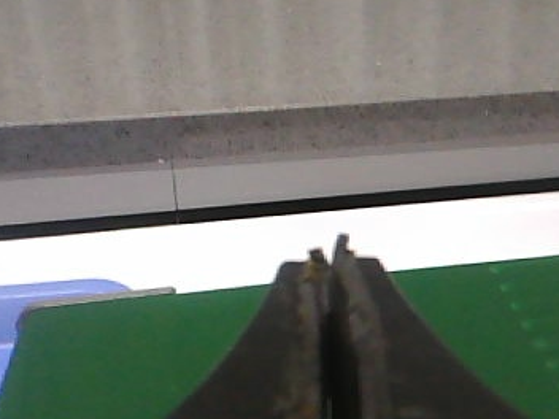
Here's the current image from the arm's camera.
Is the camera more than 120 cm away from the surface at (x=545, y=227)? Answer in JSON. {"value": false}
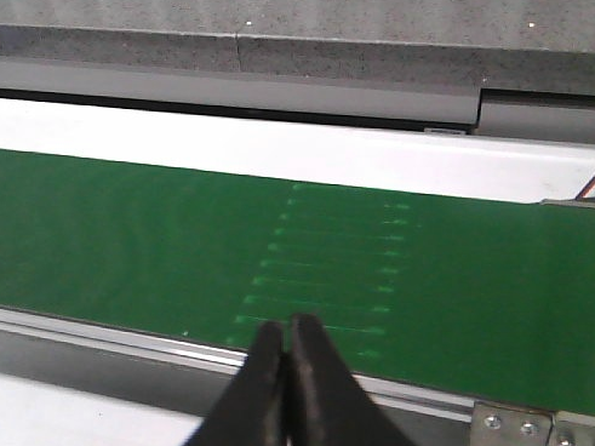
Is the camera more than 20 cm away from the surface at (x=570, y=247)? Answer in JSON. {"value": true}
